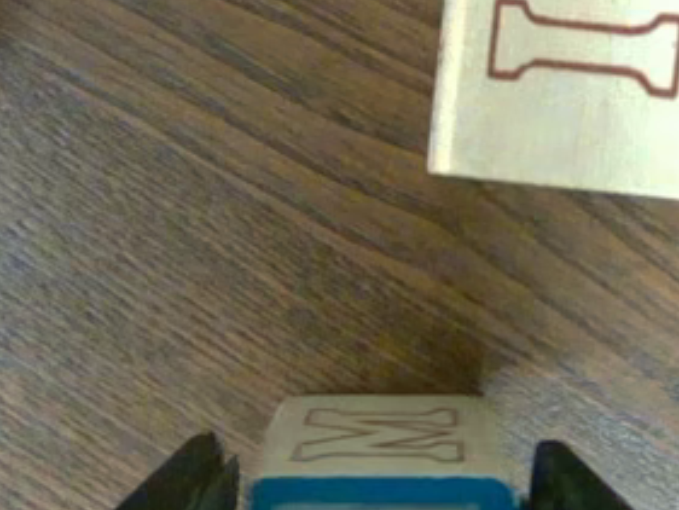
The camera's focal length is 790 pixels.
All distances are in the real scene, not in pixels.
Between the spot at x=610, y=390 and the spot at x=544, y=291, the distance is 2 cm.
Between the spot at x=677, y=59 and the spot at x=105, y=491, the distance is 10 cm.
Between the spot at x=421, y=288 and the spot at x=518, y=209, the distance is 2 cm.
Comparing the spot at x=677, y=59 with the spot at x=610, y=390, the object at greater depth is the spot at x=610, y=390.
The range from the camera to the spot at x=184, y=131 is 12 cm.
